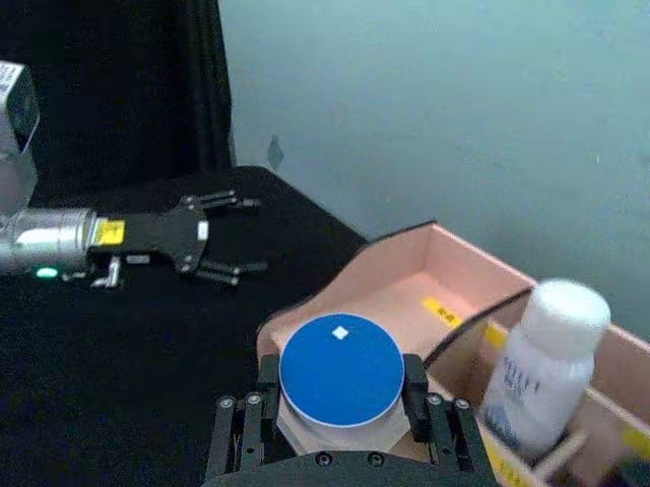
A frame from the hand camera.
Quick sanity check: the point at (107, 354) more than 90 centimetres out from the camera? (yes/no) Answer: no
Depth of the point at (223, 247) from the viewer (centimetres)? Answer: approximately 59.2 centimetres
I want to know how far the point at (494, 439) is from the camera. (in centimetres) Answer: approximately 22.4 centimetres
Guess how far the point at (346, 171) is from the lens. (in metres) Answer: approximately 0.629 metres
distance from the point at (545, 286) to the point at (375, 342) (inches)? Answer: approximately 4.3 inches
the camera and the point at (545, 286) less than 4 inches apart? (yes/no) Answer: no
